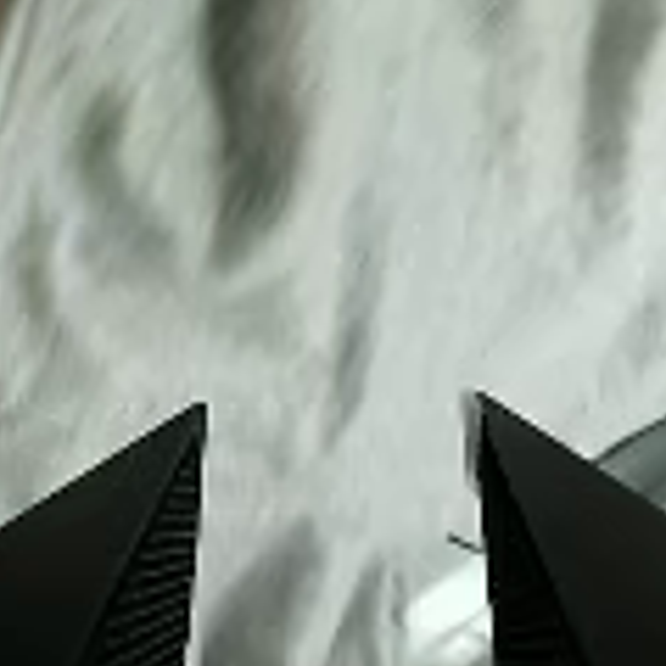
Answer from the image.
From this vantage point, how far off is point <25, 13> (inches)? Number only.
9.6

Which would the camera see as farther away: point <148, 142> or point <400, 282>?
point <400, 282>

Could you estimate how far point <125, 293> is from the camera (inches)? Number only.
11.7

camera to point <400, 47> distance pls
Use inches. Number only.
13.2

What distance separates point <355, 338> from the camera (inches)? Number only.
14.9

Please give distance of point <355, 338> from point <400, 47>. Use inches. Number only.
3.4

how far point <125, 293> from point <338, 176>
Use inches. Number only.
2.7

